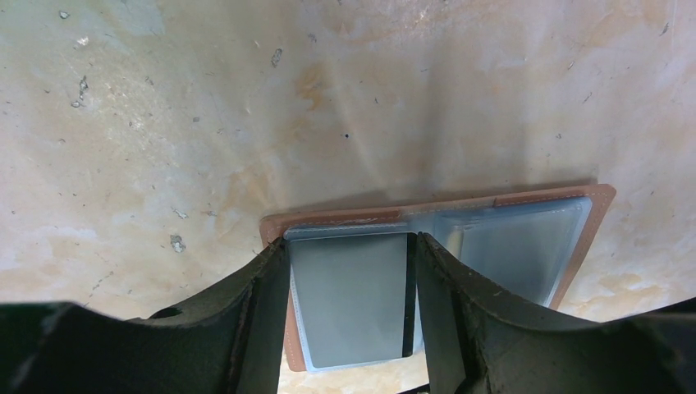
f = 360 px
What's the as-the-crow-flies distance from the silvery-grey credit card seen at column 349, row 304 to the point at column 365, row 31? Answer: 12 centimetres
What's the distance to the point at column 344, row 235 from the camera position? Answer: 15 centimetres
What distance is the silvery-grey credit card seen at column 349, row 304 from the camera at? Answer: 16 centimetres
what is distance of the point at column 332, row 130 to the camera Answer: 13 centimetres
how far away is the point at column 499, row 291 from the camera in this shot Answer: 9 centimetres
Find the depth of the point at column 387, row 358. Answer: 19 centimetres
